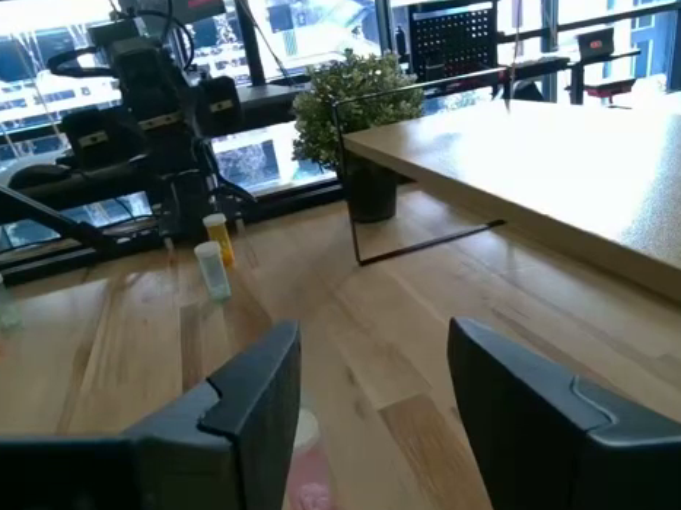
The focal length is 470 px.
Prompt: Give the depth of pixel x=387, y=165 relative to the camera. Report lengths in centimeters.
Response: The z-distance from the camera to pixel x=387, y=165 is 39.0 centimeters.

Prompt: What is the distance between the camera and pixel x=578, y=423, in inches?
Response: The camera sees pixel x=578, y=423 at a depth of 2.4 inches.

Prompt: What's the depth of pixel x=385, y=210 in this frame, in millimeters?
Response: The estimated depth of pixel x=385, y=210 from the camera is 664 millimeters.

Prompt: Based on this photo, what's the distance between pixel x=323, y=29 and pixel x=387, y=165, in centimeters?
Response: Pixel x=323, y=29 and pixel x=387, y=165 are 327.6 centimeters apart.

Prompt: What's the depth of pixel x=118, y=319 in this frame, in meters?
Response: In camera coordinates, pixel x=118, y=319 has a depth of 0.515 meters.

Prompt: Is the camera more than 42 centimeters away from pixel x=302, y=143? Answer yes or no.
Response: Yes.

